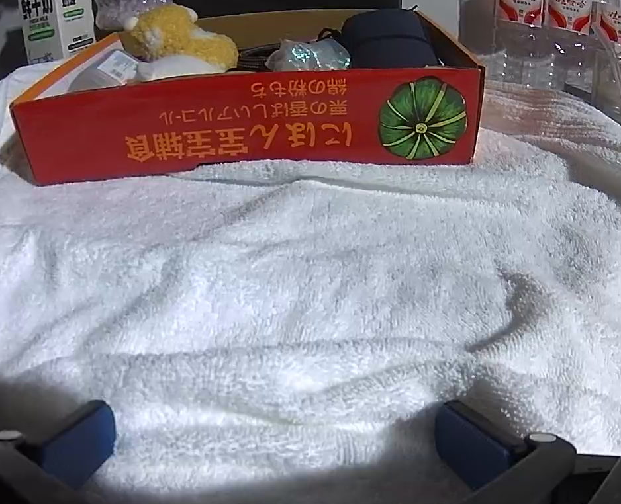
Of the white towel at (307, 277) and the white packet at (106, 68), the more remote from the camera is the white packet.
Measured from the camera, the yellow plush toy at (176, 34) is 14.6 in away.
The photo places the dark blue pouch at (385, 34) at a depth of 14.0 in.
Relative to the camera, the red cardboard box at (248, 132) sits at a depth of 12.1 in.
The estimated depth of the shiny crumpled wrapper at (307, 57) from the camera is 14.0 in.
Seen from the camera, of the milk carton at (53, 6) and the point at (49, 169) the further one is the milk carton at (53, 6).
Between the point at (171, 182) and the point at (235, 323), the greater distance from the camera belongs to the point at (171, 182).
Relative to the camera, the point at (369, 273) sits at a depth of 8.3 in.
